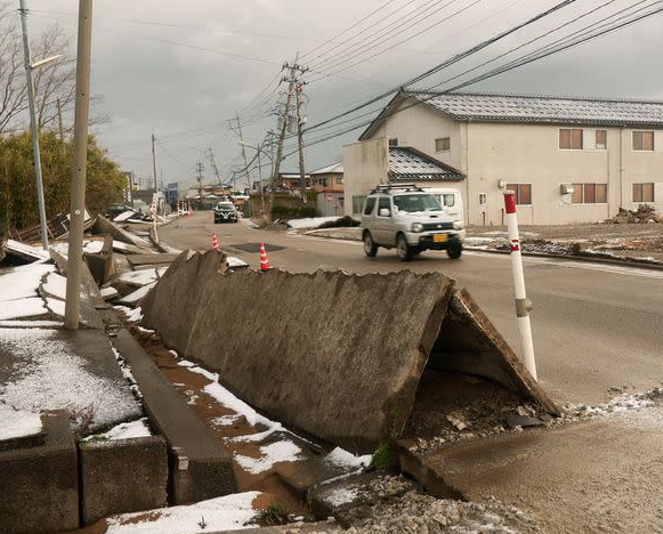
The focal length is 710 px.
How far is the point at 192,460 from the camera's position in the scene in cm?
399

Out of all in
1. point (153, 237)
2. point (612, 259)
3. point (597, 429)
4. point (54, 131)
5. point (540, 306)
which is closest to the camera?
point (597, 429)

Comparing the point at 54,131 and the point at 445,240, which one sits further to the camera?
the point at 54,131

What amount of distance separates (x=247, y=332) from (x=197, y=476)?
88.5 inches

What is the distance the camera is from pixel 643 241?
19.8m

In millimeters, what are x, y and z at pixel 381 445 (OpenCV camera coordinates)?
(290, 1018, 4074)

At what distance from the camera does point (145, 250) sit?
2282 cm

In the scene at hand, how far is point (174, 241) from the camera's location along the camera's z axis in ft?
108

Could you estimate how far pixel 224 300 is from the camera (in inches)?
275

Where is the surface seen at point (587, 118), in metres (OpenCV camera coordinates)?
(14.83, -8.63, 39.92)

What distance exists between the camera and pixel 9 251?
14595 mm

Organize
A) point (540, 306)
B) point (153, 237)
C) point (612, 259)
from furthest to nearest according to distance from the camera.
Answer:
point (153, 237) → point (612, 259) → point (540, 306)

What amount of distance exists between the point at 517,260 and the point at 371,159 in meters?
34.8

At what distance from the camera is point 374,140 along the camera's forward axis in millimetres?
38566

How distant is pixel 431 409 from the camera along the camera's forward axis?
4.49 m

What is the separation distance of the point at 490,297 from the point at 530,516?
26.8 ft

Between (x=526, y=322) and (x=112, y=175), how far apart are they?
53989 mm

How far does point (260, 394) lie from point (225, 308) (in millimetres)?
1552

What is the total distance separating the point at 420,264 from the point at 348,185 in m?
26.9

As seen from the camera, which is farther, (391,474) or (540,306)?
(540,306)

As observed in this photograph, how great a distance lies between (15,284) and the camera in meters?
10.2

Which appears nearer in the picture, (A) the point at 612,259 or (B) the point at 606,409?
(B) the point at 606,409

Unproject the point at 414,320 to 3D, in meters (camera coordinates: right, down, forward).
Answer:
(0.50, 0.31, 4.19)
